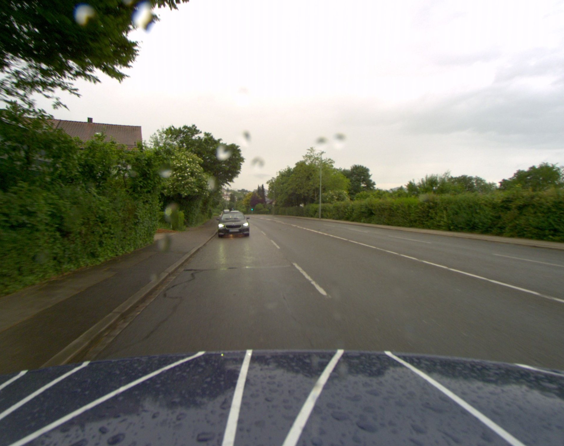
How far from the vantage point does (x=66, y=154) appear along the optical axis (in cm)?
617

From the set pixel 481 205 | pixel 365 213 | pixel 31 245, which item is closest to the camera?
pixel 31 245

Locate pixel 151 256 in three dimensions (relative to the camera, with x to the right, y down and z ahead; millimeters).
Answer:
(-4592, 1168, 8908)

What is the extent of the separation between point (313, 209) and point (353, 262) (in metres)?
41.4

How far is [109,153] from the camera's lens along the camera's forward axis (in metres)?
8.90

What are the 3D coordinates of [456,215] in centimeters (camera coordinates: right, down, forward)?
(1073, -51, 1840)

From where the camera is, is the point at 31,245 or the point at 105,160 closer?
the point at 31,245

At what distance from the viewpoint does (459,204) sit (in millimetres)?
18330

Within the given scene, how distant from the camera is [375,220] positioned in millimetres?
27088

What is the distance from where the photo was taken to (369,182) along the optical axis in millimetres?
74826

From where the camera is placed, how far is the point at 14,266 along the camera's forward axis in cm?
415

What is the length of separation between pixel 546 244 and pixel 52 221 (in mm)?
16096

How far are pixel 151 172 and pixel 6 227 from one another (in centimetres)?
563

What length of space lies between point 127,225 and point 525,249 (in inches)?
560

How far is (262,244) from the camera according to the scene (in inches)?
467

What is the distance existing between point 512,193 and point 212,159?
2089 cm

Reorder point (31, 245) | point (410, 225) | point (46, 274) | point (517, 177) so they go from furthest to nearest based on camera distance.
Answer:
point (517, 177), point (410, 225), point (46, 274), point (31, 245)

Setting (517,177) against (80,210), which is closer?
(80,210)

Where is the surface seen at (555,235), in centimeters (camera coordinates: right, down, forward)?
(1119, 51, 1273)

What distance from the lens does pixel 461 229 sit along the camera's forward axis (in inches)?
714

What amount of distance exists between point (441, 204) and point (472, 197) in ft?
9.02

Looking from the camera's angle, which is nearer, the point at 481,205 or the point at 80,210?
the point at 80,210

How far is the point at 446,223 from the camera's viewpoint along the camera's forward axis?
62.4 ft
